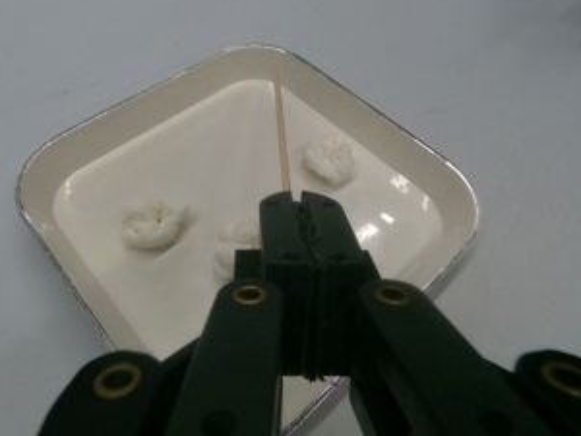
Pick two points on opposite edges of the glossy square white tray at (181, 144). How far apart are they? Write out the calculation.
Physical size ≈ 15.4 cm
Edges: (76, 292), (404, 131)
Apparent size = √((404 - 76)² + (292 - 131)²) = 365 px
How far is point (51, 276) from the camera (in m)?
0.168
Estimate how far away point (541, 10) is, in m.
0.283
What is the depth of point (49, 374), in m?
0.147
